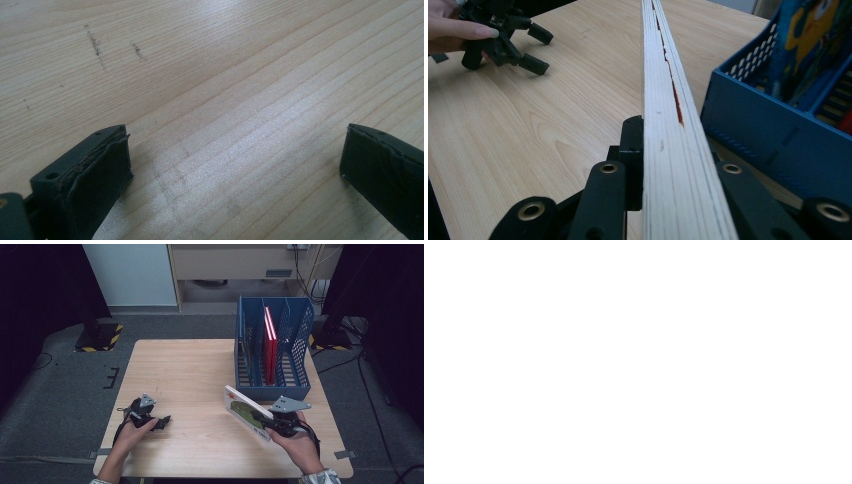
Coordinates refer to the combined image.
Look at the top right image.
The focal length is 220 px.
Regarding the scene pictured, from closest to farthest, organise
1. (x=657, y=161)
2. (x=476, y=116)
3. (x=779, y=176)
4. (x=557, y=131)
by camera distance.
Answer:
1. (x=657, y=161)
2. (x=779, y=176)
3. (x=557, y=131)
4. (x=476, y=116)

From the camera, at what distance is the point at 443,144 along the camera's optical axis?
0.274 metres

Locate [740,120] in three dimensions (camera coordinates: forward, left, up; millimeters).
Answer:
(213, -100, 0)

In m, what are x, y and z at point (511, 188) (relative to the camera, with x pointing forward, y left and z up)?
(0.233, 0.138, -0.073)

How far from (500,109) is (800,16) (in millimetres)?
364

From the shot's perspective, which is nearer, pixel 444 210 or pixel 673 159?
pixel 673 159

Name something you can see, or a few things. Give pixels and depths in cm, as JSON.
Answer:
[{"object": "page block", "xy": [663, 131], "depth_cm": 8.4}]

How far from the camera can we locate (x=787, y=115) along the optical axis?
0.173 m

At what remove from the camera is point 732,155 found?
246mm

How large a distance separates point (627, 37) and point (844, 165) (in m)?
0.369

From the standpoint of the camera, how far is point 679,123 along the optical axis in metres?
0.087

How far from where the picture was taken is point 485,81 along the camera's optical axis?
1.156ft

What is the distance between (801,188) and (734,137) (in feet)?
0.246

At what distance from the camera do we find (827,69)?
1.034ft

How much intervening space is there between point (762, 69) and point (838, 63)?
0.393 ft

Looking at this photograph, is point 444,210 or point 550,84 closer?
point 444,210

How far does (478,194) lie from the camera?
0.753ft

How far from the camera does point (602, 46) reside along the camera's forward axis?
40.4 cm
